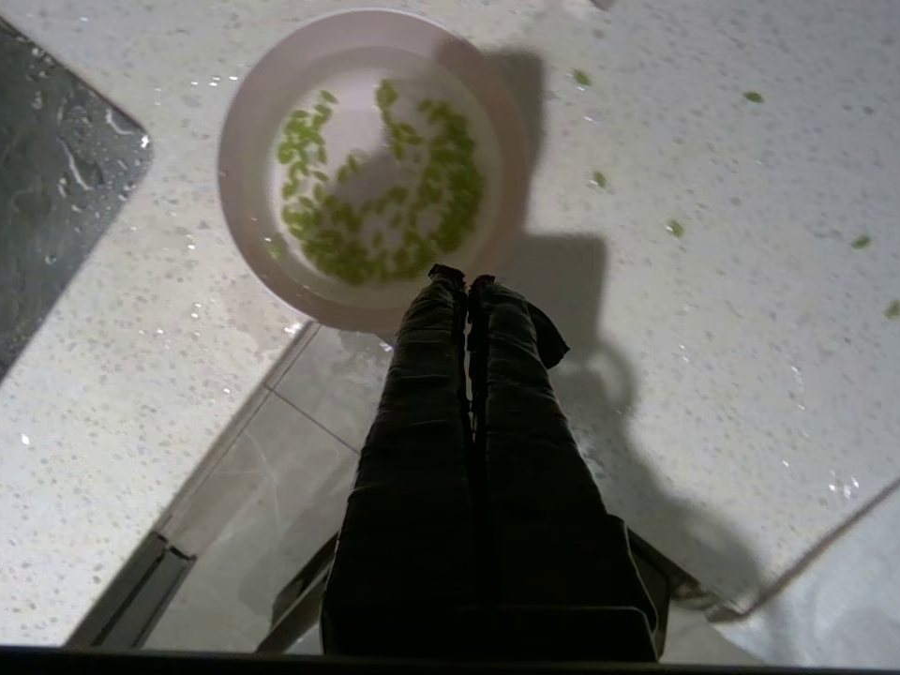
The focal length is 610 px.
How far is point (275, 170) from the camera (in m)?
0.275
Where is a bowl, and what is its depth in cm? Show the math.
Position in the image: (361, 52)
Endpoints: (235, 242), (507, 86)
Span in the image = √((507 − 235)² + (242 − 86)²) = 314 px
Actual span ≈ 13.5 cm
Distance from the camera = focal length × actual span ÷ span in the image = 610 × 13.5 ÷ 314 = 26.2 cm
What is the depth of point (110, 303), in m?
0.297
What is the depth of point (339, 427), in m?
0.312
